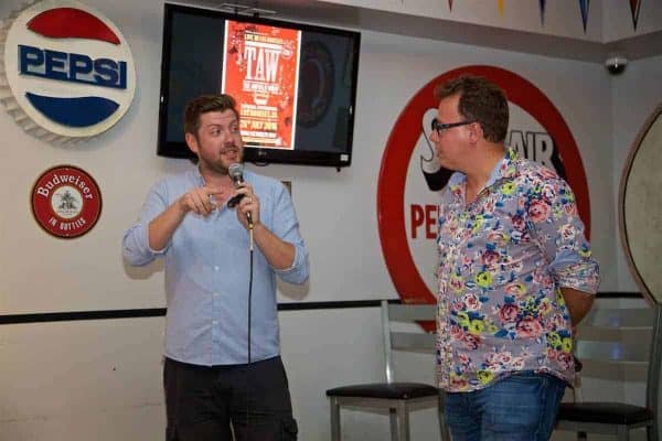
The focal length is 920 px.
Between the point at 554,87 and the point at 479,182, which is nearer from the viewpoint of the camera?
the point at 479,182

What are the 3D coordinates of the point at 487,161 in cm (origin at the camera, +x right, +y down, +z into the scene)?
(44, -17, 258)

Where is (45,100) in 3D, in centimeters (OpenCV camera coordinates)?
(-118, -49, 378)

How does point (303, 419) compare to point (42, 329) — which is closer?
point (42, 329)

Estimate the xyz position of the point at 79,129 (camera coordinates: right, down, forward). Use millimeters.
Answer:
(-1063, -385, 3875)

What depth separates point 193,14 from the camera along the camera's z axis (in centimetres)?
398

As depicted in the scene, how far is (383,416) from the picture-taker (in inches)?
191

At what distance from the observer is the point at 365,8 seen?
4.42 m

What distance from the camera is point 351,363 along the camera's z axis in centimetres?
475

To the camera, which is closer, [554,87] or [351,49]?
[351,49]

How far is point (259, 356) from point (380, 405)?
56.3 inches

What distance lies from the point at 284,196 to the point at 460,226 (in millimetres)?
770

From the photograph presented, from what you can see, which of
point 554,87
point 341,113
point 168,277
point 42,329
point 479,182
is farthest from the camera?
point 554,87

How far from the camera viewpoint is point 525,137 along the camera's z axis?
536cm

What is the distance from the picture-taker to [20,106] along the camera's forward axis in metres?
3.72

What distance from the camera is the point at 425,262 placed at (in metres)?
5.00

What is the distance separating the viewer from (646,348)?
4.15 meters

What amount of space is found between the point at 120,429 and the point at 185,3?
1939 millimetres

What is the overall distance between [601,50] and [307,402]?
2.72 m

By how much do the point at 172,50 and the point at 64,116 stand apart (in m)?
0.54

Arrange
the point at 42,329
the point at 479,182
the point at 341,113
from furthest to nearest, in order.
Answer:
the point at 341,113 > the point at 42,329 > the point at 479,182

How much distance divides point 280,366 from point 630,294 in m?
3.29

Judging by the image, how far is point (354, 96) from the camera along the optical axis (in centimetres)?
452
